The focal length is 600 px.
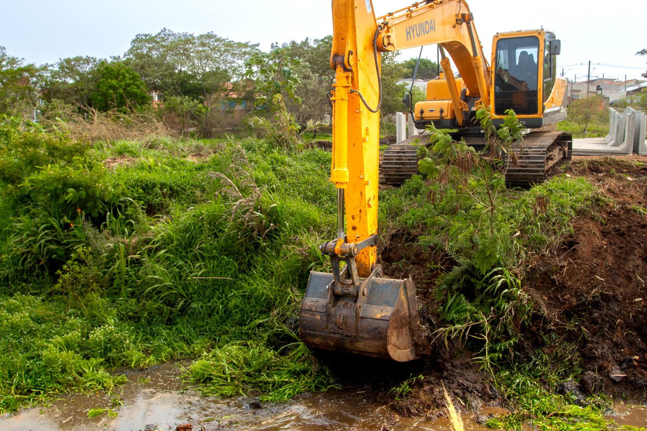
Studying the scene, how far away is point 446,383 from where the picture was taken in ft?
15.0

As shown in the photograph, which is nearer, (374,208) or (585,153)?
(374,208)

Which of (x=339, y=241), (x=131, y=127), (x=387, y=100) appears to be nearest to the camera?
(x=339, y=241)

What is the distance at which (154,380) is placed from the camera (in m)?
5.10

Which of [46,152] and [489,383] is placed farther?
[46,152]

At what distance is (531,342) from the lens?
487cm

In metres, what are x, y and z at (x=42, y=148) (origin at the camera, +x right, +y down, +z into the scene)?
(-3.60, -0.85, 8.02)

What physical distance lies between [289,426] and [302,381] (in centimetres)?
59

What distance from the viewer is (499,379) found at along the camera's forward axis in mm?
4649

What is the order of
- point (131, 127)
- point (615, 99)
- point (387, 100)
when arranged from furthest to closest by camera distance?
1. point (615, 99)
2. point (387, 100)
3. point (131, 127)

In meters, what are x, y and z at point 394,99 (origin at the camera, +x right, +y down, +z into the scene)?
(3.39, -5.42, 27.91)

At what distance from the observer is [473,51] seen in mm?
7330

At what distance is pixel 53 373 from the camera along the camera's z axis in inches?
201

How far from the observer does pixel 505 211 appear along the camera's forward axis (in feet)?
19.1

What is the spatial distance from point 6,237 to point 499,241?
6114 mm

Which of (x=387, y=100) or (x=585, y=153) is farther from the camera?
(x=387, y=100)

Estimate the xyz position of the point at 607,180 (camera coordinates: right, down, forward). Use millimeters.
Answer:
(3742, -458, 7633)

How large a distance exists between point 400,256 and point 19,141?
531cm

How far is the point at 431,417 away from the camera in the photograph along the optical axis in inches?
166

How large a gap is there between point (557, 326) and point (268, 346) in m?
2.53

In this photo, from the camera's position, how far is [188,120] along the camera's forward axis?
19.9 metres

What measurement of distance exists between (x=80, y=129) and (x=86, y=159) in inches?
172

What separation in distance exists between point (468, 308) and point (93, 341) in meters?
3.35
